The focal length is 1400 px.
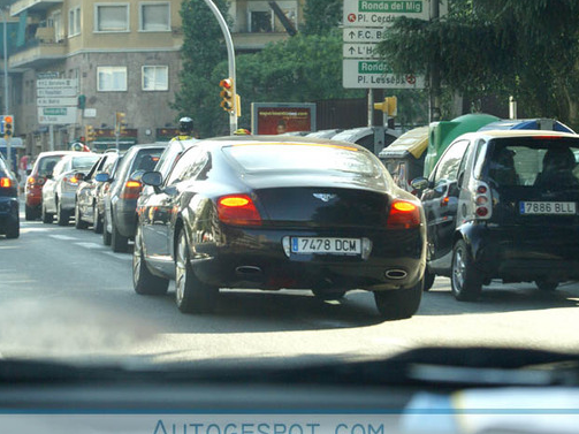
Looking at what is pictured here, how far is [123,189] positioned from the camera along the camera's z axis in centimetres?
1961

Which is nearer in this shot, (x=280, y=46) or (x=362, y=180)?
(x=362, y=180)

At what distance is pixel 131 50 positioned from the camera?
7057 cm

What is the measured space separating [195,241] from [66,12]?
67122mm

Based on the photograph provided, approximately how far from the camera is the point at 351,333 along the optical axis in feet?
27.8

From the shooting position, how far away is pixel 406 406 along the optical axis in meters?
2.56

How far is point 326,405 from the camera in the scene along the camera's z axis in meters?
2.58

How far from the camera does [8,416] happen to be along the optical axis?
2.50 metres

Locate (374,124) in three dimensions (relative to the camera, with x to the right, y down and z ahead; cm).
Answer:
(182, -196, 2986)

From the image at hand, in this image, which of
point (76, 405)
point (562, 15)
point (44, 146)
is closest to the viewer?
point (76, 405)

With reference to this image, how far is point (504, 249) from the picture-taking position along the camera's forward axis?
38.0 feet

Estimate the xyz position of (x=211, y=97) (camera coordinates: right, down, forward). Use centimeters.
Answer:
(-359, -550, 6434)

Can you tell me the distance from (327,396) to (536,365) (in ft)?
1.41

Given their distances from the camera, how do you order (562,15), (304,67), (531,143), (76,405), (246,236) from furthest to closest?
1. (304,67)
2. (562,15)
3. (531,143)
4. (246,236)
5. (76,405)

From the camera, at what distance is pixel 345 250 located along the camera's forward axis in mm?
8923

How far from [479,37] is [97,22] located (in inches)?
2003

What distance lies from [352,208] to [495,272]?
3.02 meters

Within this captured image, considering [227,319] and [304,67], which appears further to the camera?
[304,67]

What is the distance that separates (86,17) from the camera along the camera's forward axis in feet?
231

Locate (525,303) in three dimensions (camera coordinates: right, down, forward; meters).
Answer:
(1.96, 0.72, 11.66)

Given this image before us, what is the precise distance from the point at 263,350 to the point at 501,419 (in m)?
4.88

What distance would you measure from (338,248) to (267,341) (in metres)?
1.18

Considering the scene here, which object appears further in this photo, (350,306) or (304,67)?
(304,67)
